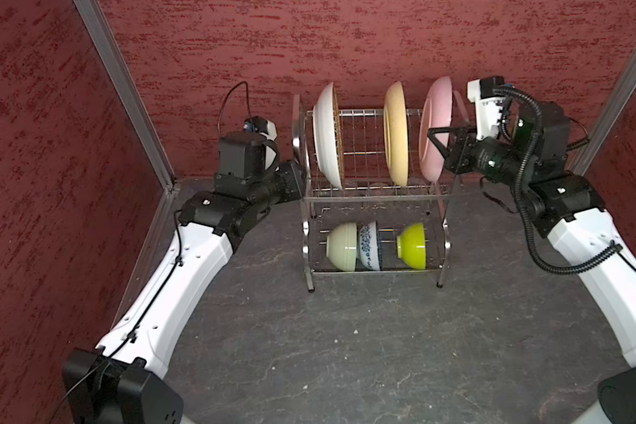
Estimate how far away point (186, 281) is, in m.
0.485
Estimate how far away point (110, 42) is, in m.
0.929
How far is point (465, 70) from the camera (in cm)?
98.4
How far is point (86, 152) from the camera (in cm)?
90.0
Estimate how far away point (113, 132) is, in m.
0.993
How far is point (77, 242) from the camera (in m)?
0.864
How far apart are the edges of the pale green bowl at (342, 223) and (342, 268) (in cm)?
10.1
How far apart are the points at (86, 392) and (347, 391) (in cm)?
54.0
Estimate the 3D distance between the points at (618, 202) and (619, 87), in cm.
28.0
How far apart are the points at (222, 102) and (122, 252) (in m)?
0.445
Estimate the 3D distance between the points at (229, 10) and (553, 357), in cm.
100.9
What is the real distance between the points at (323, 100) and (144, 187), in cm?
67.3
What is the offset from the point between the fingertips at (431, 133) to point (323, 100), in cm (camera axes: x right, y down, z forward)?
-18.7, -6.0, 1.2
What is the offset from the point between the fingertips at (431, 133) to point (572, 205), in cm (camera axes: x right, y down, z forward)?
14.0, 13.1, -20.1
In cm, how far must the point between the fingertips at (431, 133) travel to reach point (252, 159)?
31.6
